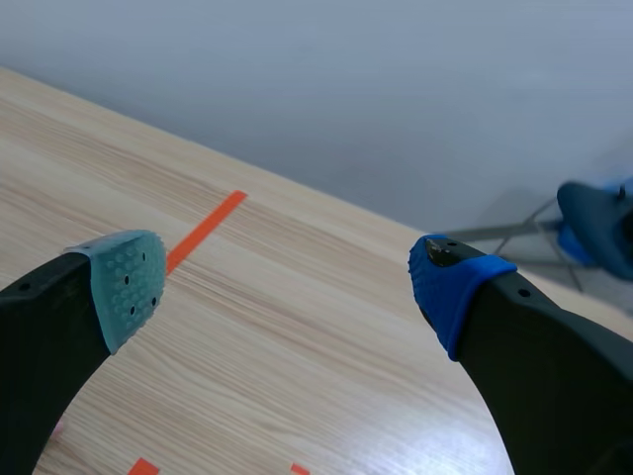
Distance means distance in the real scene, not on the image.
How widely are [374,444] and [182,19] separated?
828 mm

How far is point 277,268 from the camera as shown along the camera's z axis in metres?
0.449

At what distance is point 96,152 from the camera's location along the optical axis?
544 mm

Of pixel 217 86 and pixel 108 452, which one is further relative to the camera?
pixel 217 86

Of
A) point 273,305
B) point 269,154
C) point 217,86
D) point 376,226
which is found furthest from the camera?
point 269,154

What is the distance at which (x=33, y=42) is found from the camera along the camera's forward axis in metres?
0.734

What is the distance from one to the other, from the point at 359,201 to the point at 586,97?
2.587 feet

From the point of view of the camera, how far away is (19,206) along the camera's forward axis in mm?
453

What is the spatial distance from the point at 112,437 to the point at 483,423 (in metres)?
0.321

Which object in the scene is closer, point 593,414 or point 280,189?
point 593,414

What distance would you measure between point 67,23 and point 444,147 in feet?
3.303

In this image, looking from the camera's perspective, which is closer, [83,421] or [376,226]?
[83,421]

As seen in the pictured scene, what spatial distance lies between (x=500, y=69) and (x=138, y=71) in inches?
36.21

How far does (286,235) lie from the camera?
0.489 meters

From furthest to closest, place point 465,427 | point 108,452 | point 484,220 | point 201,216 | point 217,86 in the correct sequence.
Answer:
1. point 484,220
2. point 217,86
3. point 201,216
4. point 465,427
5. point 108,452

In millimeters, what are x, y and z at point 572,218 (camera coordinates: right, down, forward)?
(798, -56, 1227)

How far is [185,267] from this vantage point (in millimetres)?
429

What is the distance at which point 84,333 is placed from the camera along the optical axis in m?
0.094

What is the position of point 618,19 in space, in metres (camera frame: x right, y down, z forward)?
(0.797, -0.584, 1.031)

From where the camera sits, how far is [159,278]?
12.3 centimetres

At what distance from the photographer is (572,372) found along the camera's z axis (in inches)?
2.71

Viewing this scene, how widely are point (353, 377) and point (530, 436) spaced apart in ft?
1.005

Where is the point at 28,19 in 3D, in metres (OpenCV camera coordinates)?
(-0.551, -0.405, 0.715)
